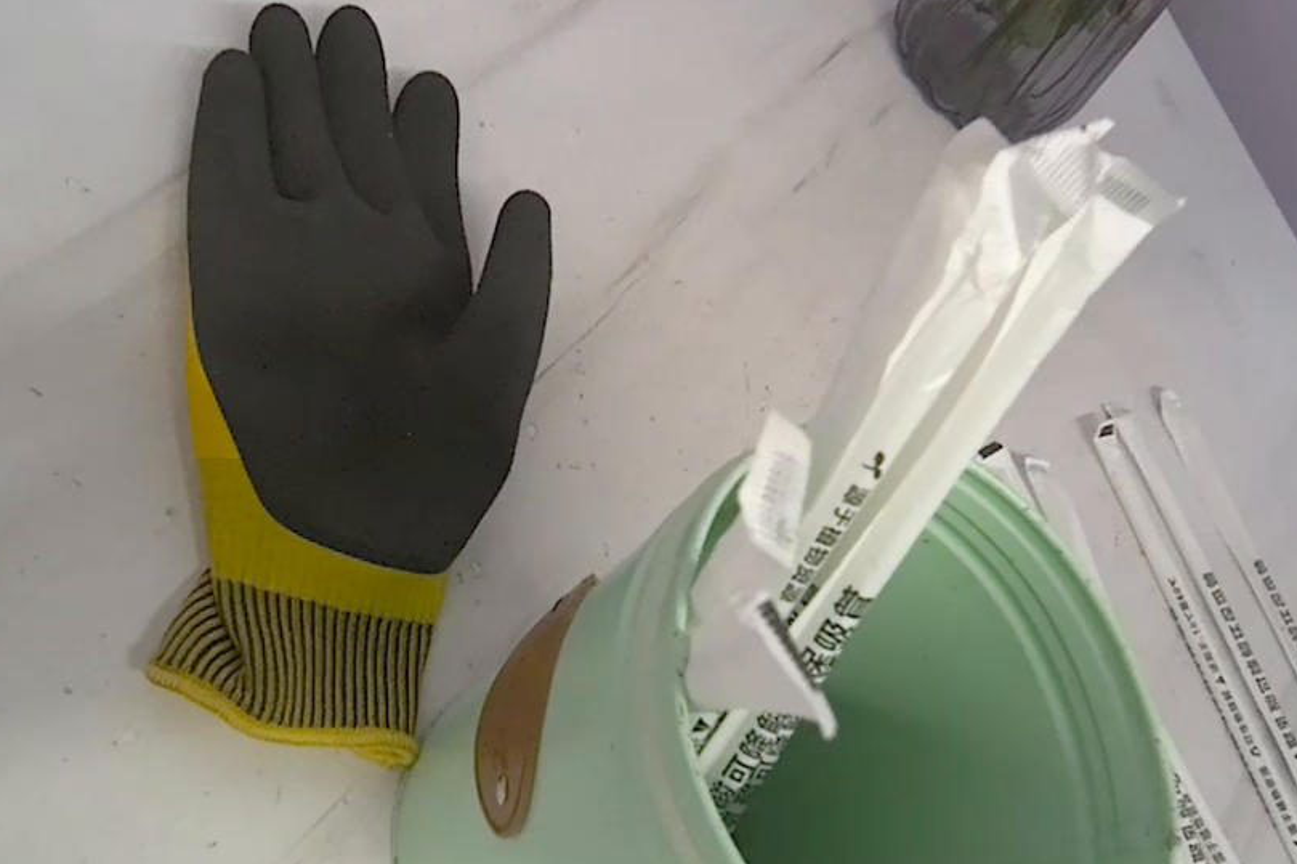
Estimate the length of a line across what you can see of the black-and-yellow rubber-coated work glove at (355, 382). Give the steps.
Physical span ≈ 22.3 cm
Edges: (326, 744), (383, 52)
Span in the image = √((383 − 326)² + (744 − 52)²) = 694 px
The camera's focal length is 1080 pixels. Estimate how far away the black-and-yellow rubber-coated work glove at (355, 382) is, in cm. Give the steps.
Depth = focal length × physical span / span in the image = 1080 × 22.3 / 694 = 34.7 cm
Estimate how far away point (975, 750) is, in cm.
24.1
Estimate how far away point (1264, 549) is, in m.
0.506
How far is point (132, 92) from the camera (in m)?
0.356
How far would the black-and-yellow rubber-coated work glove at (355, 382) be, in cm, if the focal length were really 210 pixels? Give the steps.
Depth = focal length × physical span / span in the image = 210 × 22.3 / 694 = 6.7 cm
